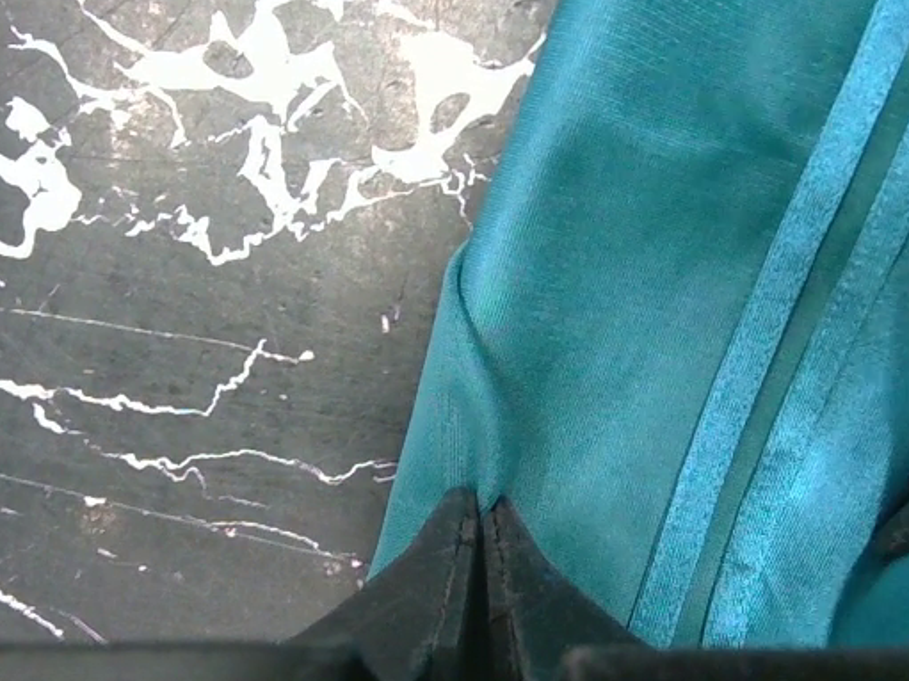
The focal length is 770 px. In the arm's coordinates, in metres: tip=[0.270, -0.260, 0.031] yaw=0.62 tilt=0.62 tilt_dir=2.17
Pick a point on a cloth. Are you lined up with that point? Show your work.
Cloth: pixel (817, 162)
Where the gripper would land, going straight down: (479, 475)
Error right in the picture ~ 0.063 m
Error up in the picture ~ 0.063 m
Picture right, in the arm's axes = (cos(yaw), sin(yaw)) = (cos(0.62), sin(0.62)) = (0.814, 0.581)
Picture up, in the arm's axes = (-sin(yaw), cos(yaw)) = (-0.581, 0.814)
Move = error right * picture right + error up * picture up = 0.063 * (0.814, 0.581) + 0.063 * (-0.581, 0.814) = (0.015, 0.088) m
Goal = tip + move = (0.270, -0.260) + (0.015, 0.088) = (0.285, -0.172) m
Length of the move = sqrt(0.015**2 + 0.088**2) = 0.089 m
Lined up (within 0.02 m)? 0.089 >= 0.02, so no
